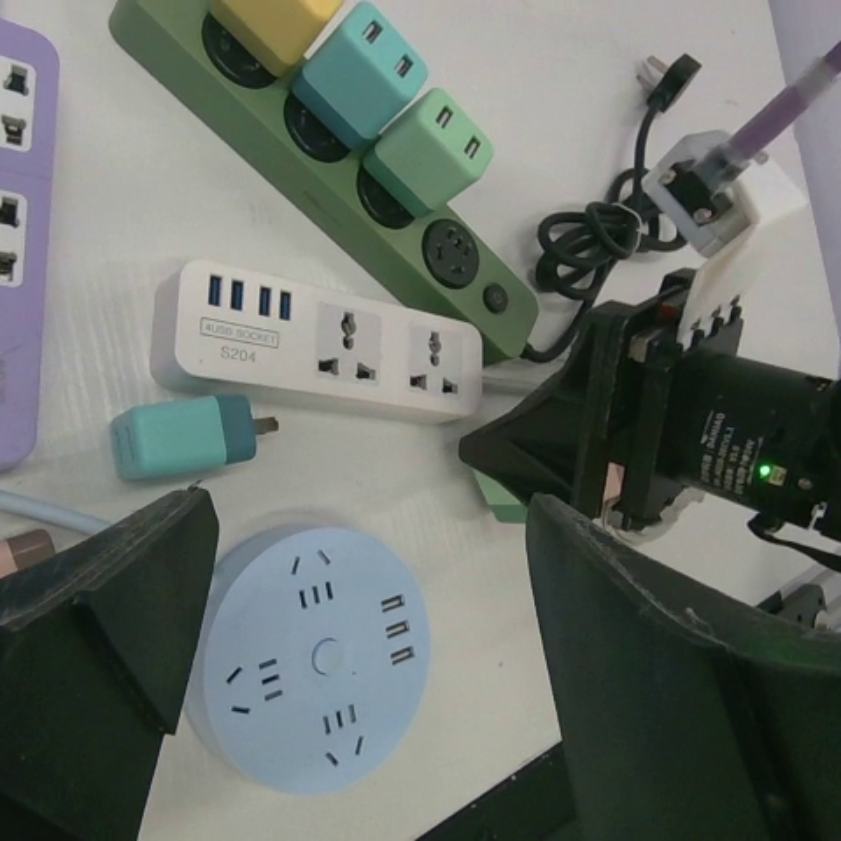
To get my fingers lined up with the round blue socket hub near x=309, y=673, which way and how far do I move sideways? From here, 0.028 m to the left.
left or right of the jaws: the plug near x=190, y=437 Left for the plug near x=190, y=437.
With 0.1 m more along my pointing direction, would I still be short of the plug near x=190, y=437? No.
What's the camera's distance to the round blue socket hub near x=309, y=673? I'd estimate 0.279 m.
